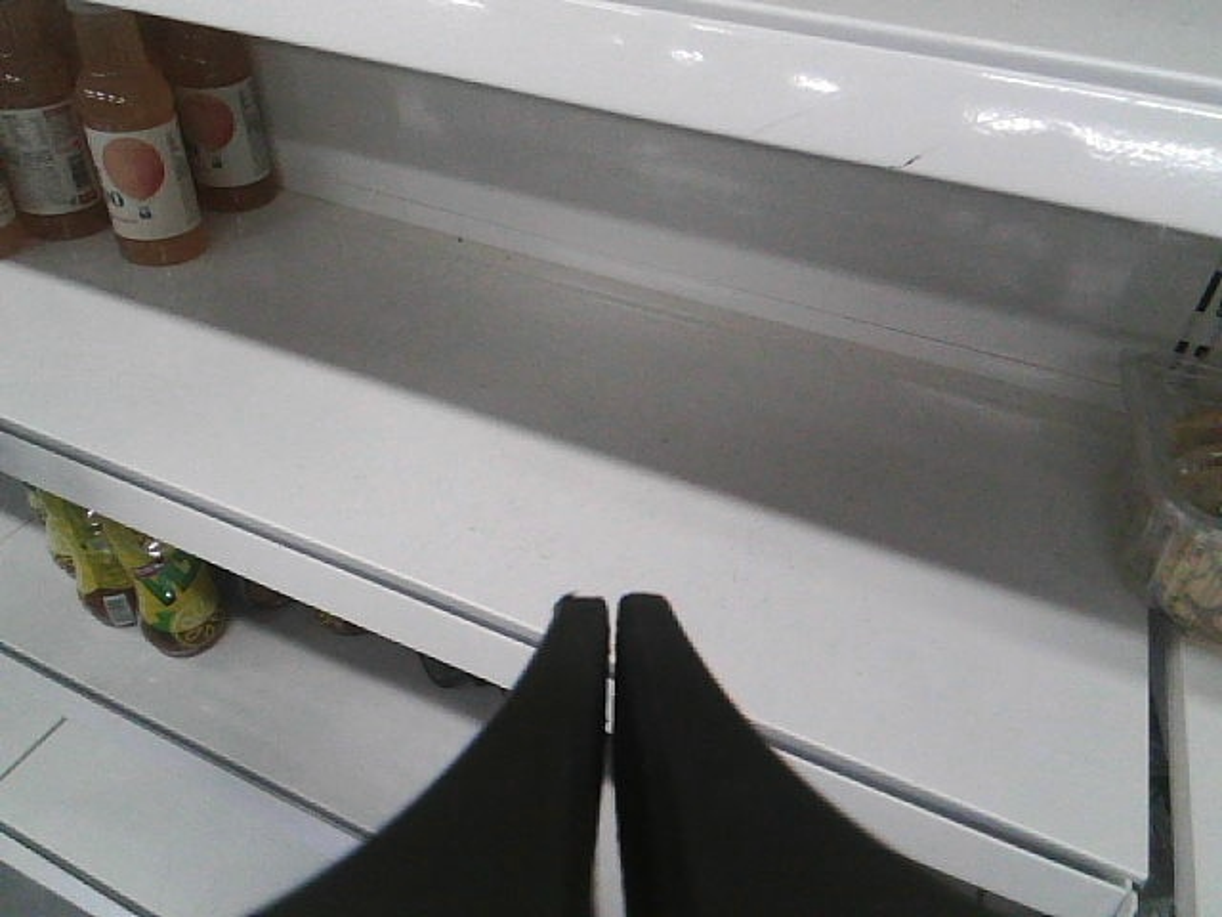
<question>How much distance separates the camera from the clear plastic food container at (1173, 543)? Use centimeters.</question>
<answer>44.5</answer>
